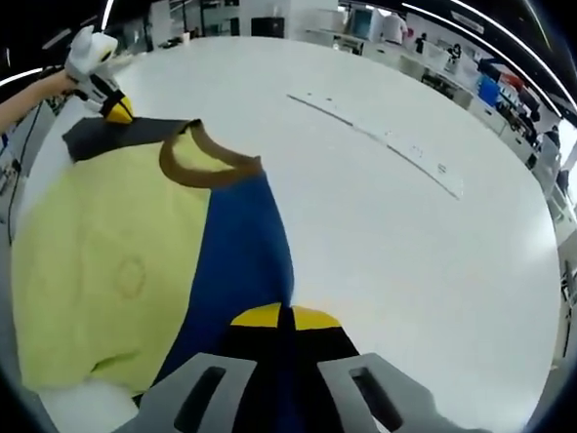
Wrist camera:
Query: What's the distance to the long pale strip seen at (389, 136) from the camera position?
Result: 0.244 meters or so.
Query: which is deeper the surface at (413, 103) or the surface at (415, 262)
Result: It would be the surface at (413, 103).
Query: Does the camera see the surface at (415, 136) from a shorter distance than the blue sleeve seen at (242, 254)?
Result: no
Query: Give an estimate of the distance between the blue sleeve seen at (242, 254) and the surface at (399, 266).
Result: roughly 0.118 meters
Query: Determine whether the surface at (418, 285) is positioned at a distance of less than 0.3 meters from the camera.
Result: yes
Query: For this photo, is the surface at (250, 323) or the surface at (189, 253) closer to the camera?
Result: The surface at (250, 323) sits closer.
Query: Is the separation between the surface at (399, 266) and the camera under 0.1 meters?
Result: no
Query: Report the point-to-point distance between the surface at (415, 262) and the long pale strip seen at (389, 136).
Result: They're about 0.183 meters apart.
